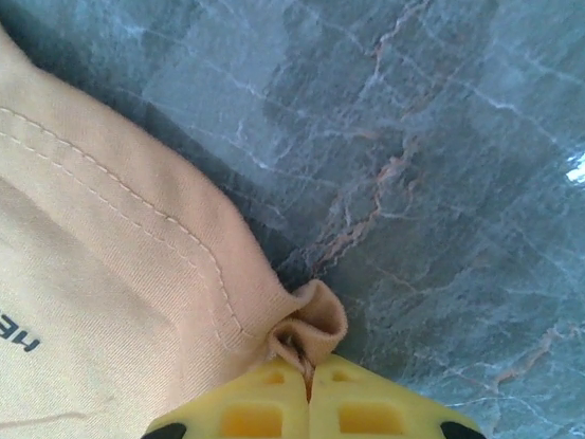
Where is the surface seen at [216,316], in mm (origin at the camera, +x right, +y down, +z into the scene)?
(-16, 21, 89)

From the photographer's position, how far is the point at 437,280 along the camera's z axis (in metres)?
0.080

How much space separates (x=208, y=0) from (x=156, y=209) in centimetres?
4.0

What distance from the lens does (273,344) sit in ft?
0.284

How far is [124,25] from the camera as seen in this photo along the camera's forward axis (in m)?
0.074

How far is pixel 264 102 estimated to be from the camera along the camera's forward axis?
0.074m

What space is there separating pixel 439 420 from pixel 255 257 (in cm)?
4.3

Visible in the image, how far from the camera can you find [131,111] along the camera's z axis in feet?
0.262

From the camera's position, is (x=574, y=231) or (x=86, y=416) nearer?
(x=574, y=231)

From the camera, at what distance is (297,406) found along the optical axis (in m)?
0.068

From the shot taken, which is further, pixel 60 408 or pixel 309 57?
pixel 60 408

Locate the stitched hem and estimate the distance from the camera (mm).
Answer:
(127, 171), 82 mm

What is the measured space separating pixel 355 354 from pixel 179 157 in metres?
0.057

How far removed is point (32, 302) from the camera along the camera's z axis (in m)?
0.104

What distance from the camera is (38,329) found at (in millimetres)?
108

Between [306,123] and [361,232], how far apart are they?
0.076ft

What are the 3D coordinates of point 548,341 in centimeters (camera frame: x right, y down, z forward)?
(5.2, 2.5, 8.0)
